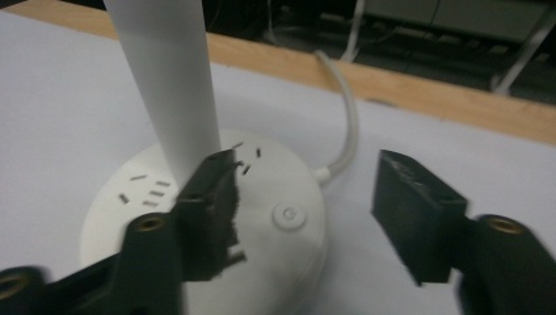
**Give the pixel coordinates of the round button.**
x=289, y=215

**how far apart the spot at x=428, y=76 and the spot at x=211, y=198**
1821 mm

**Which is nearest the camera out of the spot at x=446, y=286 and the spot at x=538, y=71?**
the spot at x=446, y=286

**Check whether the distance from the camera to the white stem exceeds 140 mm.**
no

